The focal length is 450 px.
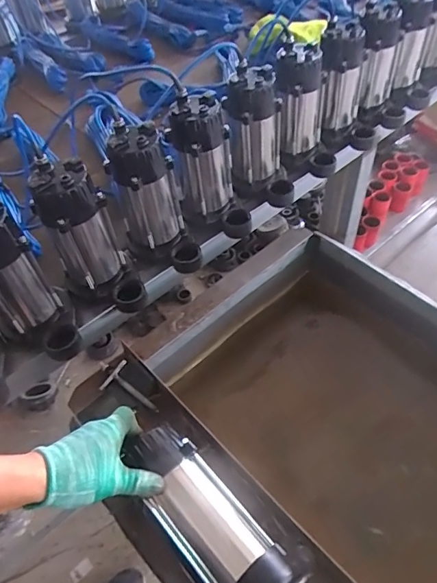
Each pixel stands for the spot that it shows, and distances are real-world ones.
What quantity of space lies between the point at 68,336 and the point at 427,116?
6.639 ft

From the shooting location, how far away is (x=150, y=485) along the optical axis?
48.9 centimetres

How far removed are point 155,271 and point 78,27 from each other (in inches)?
42.55

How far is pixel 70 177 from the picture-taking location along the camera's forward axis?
642 mm

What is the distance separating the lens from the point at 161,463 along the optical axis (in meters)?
0.512

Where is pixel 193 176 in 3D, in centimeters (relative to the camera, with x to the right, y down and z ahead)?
(-4.5, -20.6, 80.1)

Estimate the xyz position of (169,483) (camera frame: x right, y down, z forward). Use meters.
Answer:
(-0.056, 0.219, 0.510)

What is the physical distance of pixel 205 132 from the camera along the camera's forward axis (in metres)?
0.726

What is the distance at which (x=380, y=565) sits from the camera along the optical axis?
69.3 centimetres

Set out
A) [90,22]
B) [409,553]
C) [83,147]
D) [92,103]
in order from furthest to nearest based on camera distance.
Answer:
[90,22], [83,147], [92,103], [409,553]

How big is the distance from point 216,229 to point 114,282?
8.82 inches

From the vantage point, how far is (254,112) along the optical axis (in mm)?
794

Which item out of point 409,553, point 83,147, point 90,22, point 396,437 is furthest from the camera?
point 90,22

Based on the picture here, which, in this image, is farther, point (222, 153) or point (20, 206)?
point (20, 206)

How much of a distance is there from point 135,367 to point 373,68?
0.832m

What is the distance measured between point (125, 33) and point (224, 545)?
5.080 feet

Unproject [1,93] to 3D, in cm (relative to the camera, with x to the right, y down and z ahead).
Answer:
(-57.9, -52.6, 118.7)

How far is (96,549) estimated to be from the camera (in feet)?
3.994

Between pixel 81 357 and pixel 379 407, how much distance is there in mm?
1030

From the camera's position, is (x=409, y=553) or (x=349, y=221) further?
(x=349, y=221)

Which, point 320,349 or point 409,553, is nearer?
point 409,553

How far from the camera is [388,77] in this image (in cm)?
102.8

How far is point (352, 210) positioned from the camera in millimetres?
1246
